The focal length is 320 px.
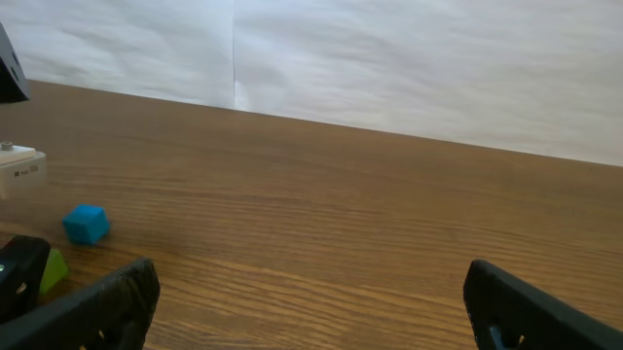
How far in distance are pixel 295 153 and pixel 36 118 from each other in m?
0.45

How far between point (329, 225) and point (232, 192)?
5.28 inches

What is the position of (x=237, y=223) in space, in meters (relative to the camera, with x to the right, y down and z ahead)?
(-0.085, 0.052, 0.370)

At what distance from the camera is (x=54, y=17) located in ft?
1.97

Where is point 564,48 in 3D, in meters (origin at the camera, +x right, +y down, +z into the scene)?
(0.405, -0.208, 0.505)

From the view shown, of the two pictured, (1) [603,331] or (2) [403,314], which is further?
(2) [403,314]

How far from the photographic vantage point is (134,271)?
0.09 m

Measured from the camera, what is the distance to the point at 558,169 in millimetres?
563

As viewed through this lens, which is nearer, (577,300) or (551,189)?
(577,300)

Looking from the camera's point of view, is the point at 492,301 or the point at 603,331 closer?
the point at 603,331

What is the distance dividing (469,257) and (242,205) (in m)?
0.27

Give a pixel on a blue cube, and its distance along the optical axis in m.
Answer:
[87, 223], 0.311 m

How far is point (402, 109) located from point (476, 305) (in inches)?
21.69

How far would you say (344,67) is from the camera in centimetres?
57.3

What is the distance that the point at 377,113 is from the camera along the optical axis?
61.0cm

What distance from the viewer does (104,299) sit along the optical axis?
77 millimetres

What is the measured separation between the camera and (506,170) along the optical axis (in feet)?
1.77

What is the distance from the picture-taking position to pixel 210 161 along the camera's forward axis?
0.47 m
